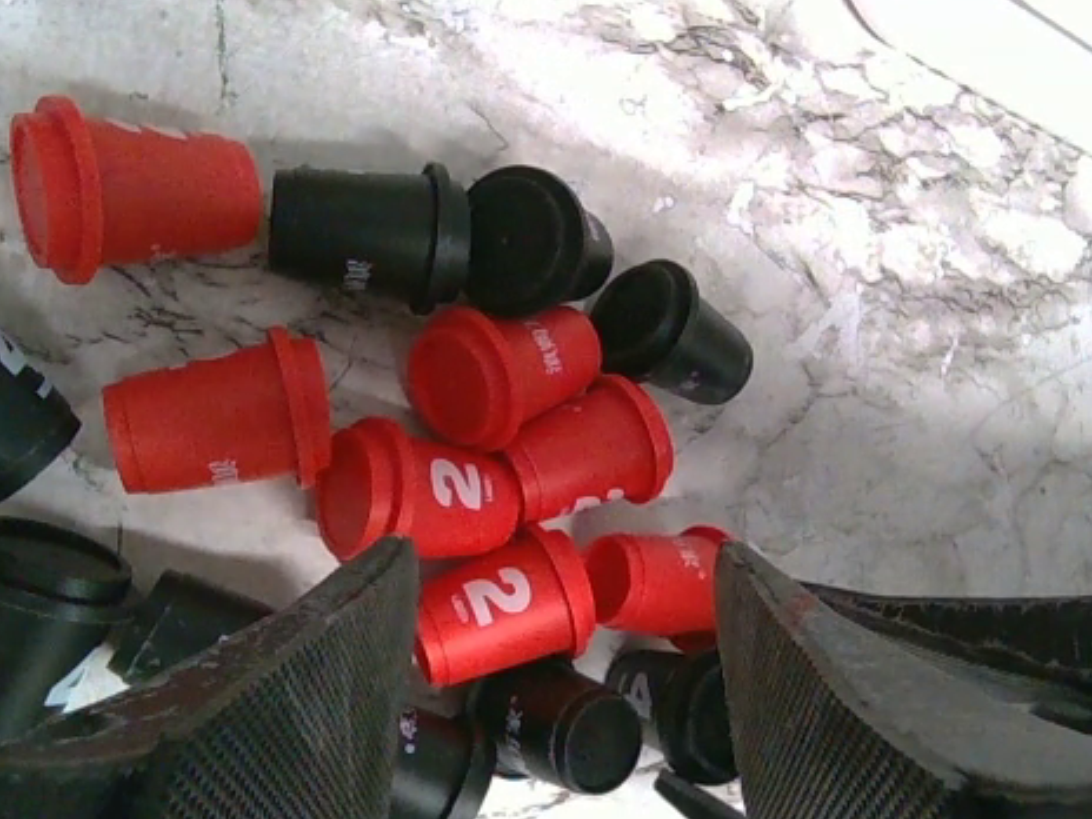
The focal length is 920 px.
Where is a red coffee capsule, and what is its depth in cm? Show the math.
Position in the image: (450, 500)
Edges: (318, 490), (516, 486)
Size in the image = sqrt((516 - 318)**2 + (490 - 486)**2) = 198 px
Physical size ~ 4.7 cm
Depth = focal length * physical size / size in the image = 920 * 4.7 / 198 = 21.8 cm
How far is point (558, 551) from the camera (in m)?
0.228
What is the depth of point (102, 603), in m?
0.175
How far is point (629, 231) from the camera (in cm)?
27.9
